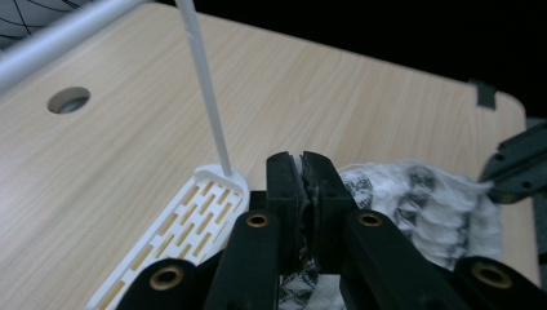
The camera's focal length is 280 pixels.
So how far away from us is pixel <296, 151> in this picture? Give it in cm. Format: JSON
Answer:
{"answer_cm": 30.0}
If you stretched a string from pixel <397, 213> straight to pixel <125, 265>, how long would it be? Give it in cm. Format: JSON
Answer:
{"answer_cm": 20.5}
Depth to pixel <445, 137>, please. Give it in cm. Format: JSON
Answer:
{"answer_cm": 31.6}
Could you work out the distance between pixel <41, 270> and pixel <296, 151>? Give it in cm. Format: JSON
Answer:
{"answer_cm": 24.5}
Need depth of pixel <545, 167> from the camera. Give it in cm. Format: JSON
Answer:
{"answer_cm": 11.7}
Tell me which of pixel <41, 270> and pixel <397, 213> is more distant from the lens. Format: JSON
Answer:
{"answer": "pixel <41, 270>"}
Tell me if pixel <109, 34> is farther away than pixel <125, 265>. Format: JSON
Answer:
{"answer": true}
